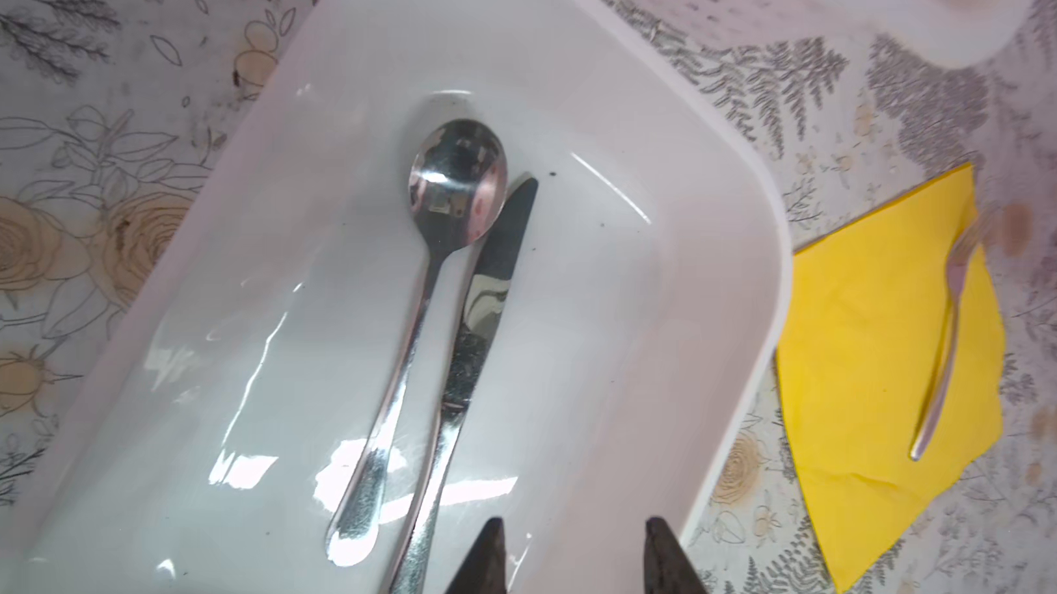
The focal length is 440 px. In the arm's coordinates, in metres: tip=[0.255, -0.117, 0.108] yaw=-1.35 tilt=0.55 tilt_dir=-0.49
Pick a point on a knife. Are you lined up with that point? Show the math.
Knife: pixel (475, 328)
Where the gripper would land: (487, 406)
Error right in the image ≈ -0.005 m
Error up in the image ≈ 0.032 m
Image right, in the arm's axes = (cos(yaw), sin(yaw)) = (cos(-1.35), sin(-1.35)) = (0.219, -0.976)
Image up, in the arm's axes = (-sin(yaw), cos(yaw)) = (0.976, 0.219)
Move = error right * image right + error up * image up = -0.005 * (0.219, -0.976) + 0.032 * (0.976, 0.219) = (0.030, 0.012) m
New position = tip + move = (0.255, -0.117) + (0.030, 0.012) = (0.285, -0.105) m
Distance to move = sqrt(0.030^2 + 0.012^2) = 0.032 m
Lined up (within 0.02 m)? 0.032 >= 0.02, so no
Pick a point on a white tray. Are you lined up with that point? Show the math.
White tray: pixel (579, 354)
Where the gripper would land: (487, 406)
Error right in the image ≈ 0.042 m
Error up in the image ≈ 0.018 m
Image right, in the arm's axes = (cos(yaw), sin(yaw)) = (cos(-1.35), sin(-1.35)) = (0.219, -0.976)
Image up, in the arm's axes = (-sin(yaw), cos(yaw)) = (0.976, 0.219)
Move = error right * image right + error up * image up = 0.042 * (0.219, -0.976) + 0.018 * (0.976, 0.219) = (0.027, -0.037) m
New position = tip + move = (0.255, -0.117) + (0.027, -0.037) = (0.282, -0.154) m
Distance to move = sqrt(0.027^2 + (-0.037)^2) = 0.046 m
Lined up (within 0.02 m)? 0.046 >= 0.02, so no
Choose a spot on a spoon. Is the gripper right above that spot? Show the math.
Spoon: pixel (438, 260)
Where the gripper would land: (487, 406)
Error right in the image ≈ -0.020 m
Error up in the image ≈ 0.058 m
Image right, in the arm's axes = (cos(yaw), sin(yaw)) = (cos(-1.35), sin(-1.35)) = (0.219, -0.976)
Image up, in the arm's axes = (-sin(yaw), cos(yaw)) = (0.976, 0.219)
Move = error right * image right + error up * image up = -0.020 * (0.219, -0.976) + 0.058 * (0.976, 0.219) = (0.052, 0.032) m
New position = tip + move = (0.255, -0.117) + (0.052, 0.032) = (0.307, -0.085) m
Distance to move = sqrt(0.052^2 + 0.032^2) = 0.061 m
Lined up (within 0.02 m)? 0.061 >= 0.02, so no
